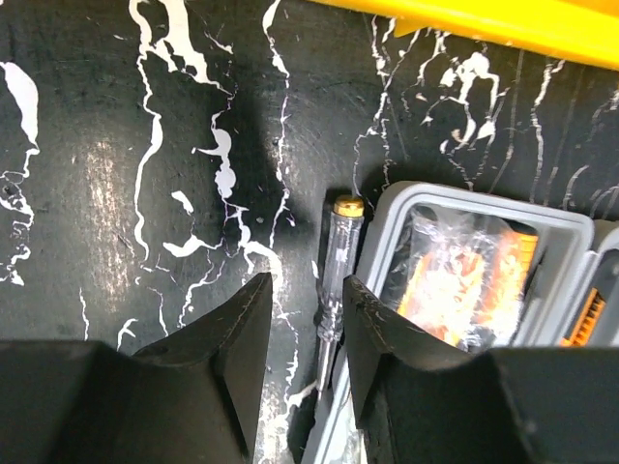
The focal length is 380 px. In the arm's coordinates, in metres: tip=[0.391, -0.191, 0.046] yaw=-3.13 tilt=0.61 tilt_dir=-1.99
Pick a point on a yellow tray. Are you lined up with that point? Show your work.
Yellow tray: pixel (571, 29)
Where the gripper would land if lowered straight down: (287, 255)
Error right in the image ~ 0.069 m
Error up in the image ~ 0.088 m
Image right, in the arm's axes = (cos(yaw), sin(yaw)) = (cos(-3.13), sin(-3.13)) = (-1.000, -0.012)
Image up, in the arm's axes = (-sin(yaw), cos(yaw)) = (0.012, -1.000)
Move = error right * image right + error up * image up = 0.069 * (-1.000, -0.012) + 0.088 * (0.012, -1.000) = (-0.068, -0.089) m
Target = tip + move = (0.391, -0.191) + (-0.068, -0.089) = (0.323, -0.280) m
Distance to move = sqrt((-0.068)**2 + (-0.089)**2) = 0.112 m
Lined up (within 0.02 m)? 0.112 >= 0.02, so no
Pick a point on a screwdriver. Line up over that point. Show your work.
Screwdriver: pixel (346, 215)
Where the gripper would land if lowered straight down: (287, 255)
Error right in the image ~ 0.023 m
Error up in the image ~ 0.022 m
Image right, in the arm's axes = (cos(yaw), sin(yaw)) = (cos(-3.13), sin(-3.13)) = (-1.000, -0.012)
Image up, in the arm's axes = (-sin(yaw), cos(yaw)) = (0.012, -1.000)
Move = error right * image right + error up * image up = 0.023 * (-1.000, -0.012) + 0.022 * (0.012, -1.000) = (-0.023, -0.022) m
Target = tip + move = (0.391, -0.191) + (-0.023, -0.022) = (0.368, -0.213) m
Distance to move = sqrt((-0.023)**2 + (-0.022)**2) = 0.032 m
Already lined up (within 0.02 m)? 0.032 >= 0.02, so no
